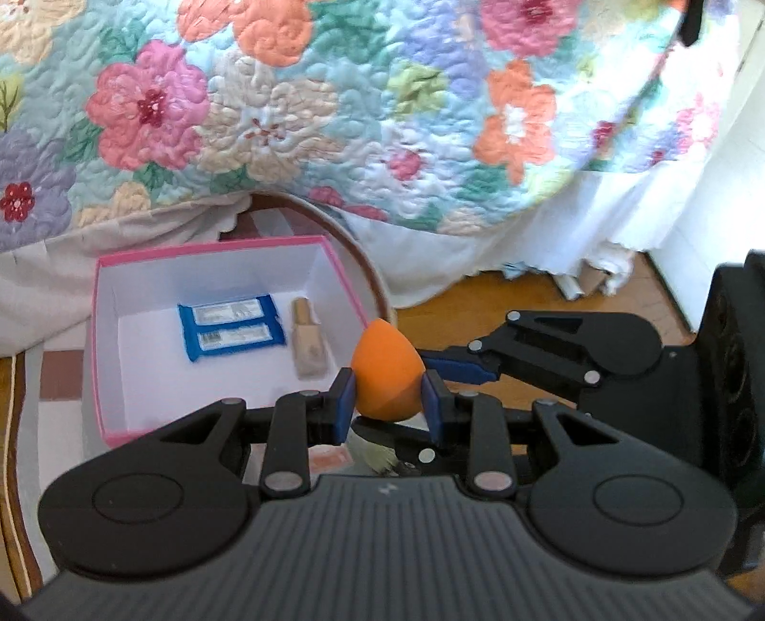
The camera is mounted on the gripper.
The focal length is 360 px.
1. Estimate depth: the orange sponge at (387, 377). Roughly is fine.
That's 15 cm.
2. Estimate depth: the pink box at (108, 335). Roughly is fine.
That's 29 cm.
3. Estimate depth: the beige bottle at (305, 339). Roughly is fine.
That's 42 cm.
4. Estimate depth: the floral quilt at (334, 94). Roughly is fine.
That's 29 cm.
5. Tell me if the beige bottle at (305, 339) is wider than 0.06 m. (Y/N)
N
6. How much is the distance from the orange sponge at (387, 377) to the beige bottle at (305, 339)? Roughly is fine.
My estimate is 29 cm.
